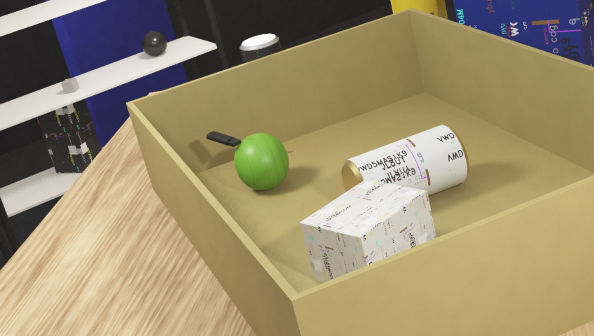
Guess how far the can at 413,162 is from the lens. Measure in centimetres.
103.1
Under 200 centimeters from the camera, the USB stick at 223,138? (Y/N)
Y
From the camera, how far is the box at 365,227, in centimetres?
89.4
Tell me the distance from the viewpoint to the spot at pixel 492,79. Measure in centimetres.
117.0
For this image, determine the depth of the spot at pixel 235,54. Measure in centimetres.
491.3
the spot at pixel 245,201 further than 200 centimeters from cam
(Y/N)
N
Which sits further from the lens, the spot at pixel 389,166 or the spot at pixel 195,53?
spot at pixel 195,53
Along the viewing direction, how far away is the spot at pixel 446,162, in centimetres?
103.9
